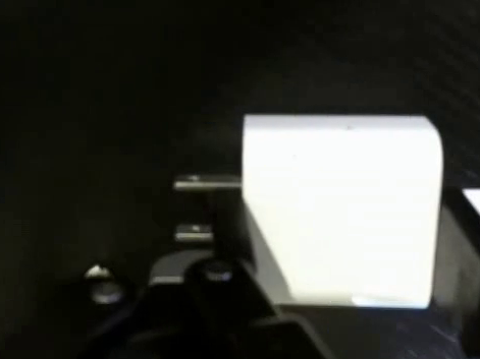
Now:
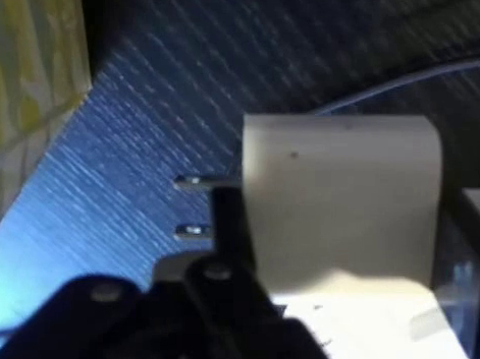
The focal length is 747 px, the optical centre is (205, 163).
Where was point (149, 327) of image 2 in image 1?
on the gripper
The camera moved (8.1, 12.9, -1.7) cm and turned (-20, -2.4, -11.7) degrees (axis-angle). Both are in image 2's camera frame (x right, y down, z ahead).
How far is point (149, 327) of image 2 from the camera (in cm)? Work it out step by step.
In image 1: it moves with the camera, so can't triangulate
Depth by eye ~ 11.8 cm
